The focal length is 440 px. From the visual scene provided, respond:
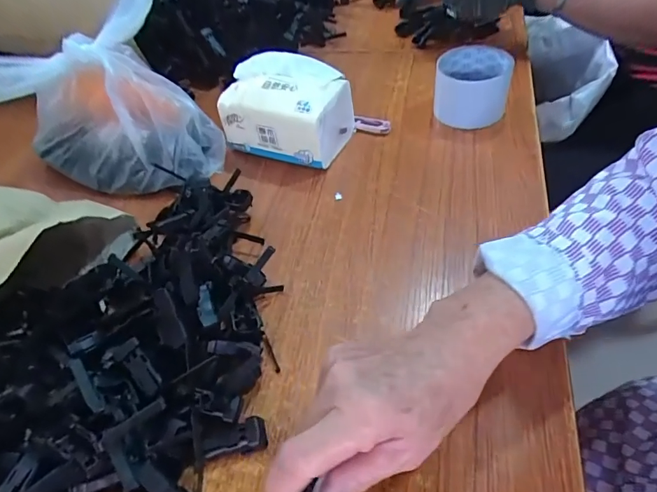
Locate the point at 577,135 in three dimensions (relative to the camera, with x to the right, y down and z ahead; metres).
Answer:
(0.365, -0.163, 0.640)

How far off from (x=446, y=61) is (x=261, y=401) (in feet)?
1.416

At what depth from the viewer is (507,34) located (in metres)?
0.671

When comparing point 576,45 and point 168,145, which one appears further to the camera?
point 576,45

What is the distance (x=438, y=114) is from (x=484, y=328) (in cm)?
33.4

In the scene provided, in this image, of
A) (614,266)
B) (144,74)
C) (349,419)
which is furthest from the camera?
(144,74)

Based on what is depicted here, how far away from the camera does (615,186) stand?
296 mm

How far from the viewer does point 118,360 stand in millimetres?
293

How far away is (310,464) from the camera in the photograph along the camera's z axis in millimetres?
208

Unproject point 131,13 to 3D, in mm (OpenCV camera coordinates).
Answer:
(-195, -231, 431)

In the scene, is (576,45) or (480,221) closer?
(480,221)

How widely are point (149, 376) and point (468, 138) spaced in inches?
16.16

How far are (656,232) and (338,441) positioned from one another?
24.0cm

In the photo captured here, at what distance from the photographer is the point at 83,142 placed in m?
0.509

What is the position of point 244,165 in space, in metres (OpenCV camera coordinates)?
(-0.100, -0.096, 0.519)

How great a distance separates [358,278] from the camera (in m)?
0.397

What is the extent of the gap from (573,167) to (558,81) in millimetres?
257

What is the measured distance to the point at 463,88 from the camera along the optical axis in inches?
18.85

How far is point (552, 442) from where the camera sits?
290 millimetres

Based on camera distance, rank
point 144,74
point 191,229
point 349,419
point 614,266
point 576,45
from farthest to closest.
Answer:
point 576,45
point 144,74
point 191,229
point 614,266
point 349,419

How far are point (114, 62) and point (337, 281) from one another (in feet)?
1.052

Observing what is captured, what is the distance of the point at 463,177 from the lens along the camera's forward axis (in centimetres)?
46.1

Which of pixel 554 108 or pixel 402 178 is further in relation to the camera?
pixel 554 108
